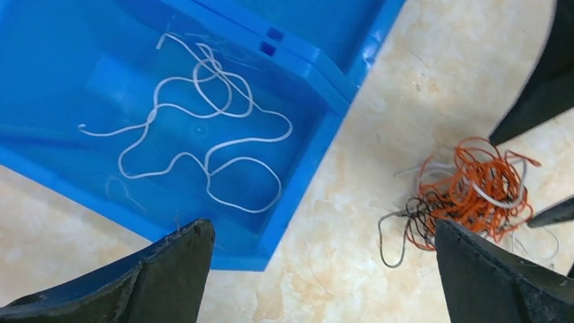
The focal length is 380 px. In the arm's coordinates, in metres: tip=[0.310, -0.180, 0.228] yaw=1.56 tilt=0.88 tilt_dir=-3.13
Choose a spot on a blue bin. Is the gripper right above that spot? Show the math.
Blue bin: at (86, 32)
Spot straight below the gripper: (330, 203)
Gap right in the picture ≈ -0.205 m
Gap up in the picture ≈ 0.145 m
Picture right, in the arm's axes = (cos(yaw), sin(yaw)) = (cos(1.56), sin(1.56)) = (0.011, 1.000)
Picture up, in the arm's axes = (-sin(yaw), cos(yaw)) = (-1.000, 0.011)
Move = gap right × picture right + gap up × picture up = -0.205 × (0.011, 1.000) + 0.145 × (-1.000, 0.011) = (-0.147, -0.203) m
Target = tip + move = (0.310, -0.180) + (-0.147, -0.203) = (0.163, -0.383) m
Distance to move = √((-0.147)² + (-0.203)²) = 0.251 m
Lined up (within 0.02 m)? 0.251 ≥ 0.02, so no
